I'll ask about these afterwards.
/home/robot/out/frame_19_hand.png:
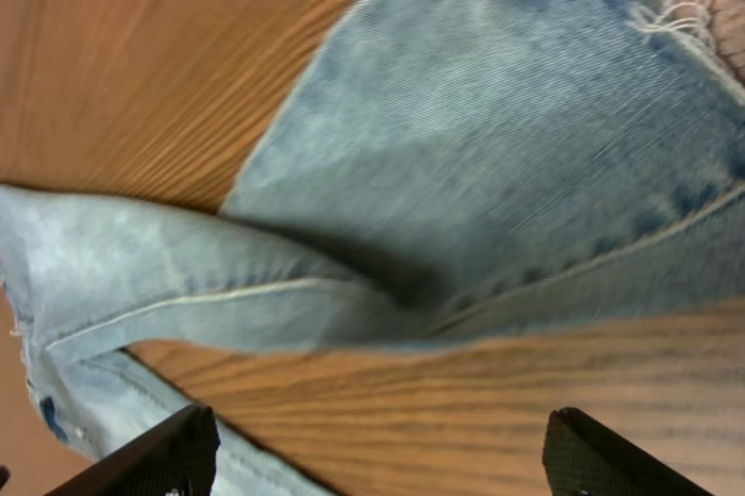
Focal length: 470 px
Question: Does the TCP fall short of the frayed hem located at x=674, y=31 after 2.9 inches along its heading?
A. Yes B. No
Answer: B

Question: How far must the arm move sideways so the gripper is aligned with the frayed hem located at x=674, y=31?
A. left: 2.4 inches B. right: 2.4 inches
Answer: B

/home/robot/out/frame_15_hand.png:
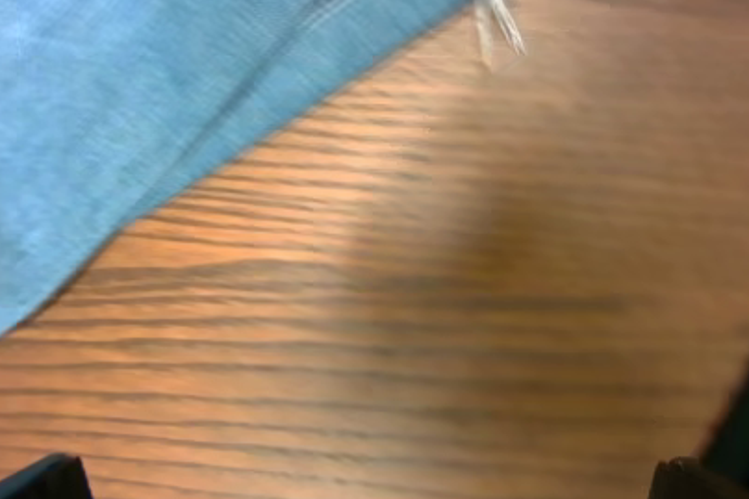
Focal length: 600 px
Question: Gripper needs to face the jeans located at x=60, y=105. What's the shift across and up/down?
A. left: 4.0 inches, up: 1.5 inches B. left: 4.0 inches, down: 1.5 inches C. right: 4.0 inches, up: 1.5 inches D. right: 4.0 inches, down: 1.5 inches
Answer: A

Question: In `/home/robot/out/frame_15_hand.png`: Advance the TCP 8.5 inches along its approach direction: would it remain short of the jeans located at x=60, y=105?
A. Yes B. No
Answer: B

